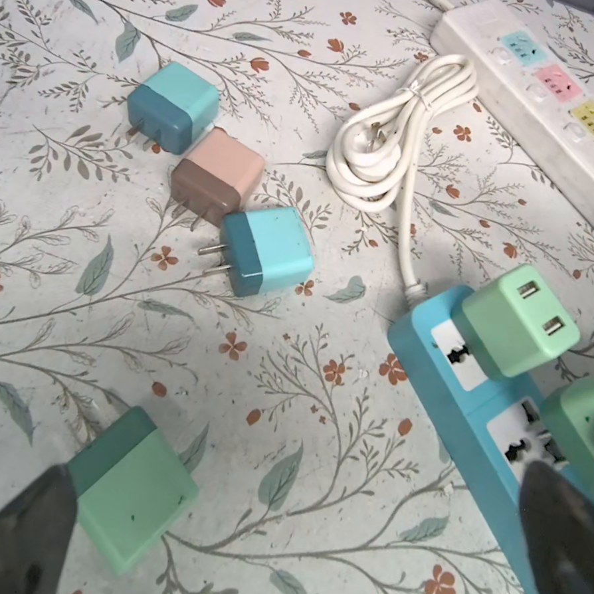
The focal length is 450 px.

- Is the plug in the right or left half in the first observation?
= right
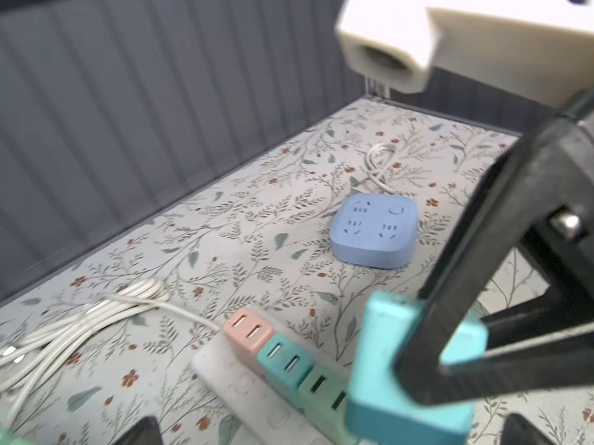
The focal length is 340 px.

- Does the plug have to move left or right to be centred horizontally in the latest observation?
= left
